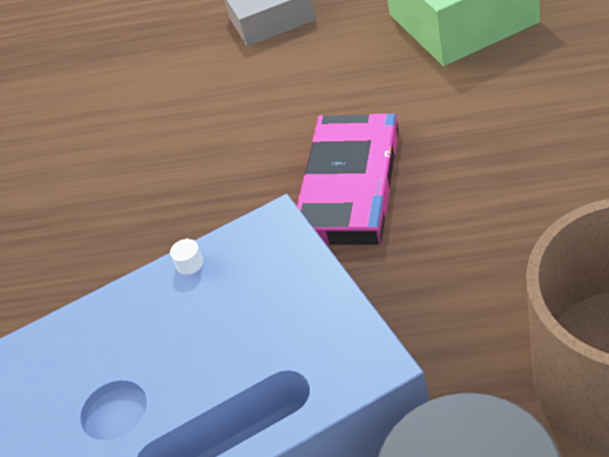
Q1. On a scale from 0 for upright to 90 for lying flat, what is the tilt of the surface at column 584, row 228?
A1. 0 deg

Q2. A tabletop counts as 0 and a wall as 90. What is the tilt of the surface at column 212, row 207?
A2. 0 deg

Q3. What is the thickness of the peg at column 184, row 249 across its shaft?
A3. 1 cm

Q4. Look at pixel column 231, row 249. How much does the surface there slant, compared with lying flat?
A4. 0 deg

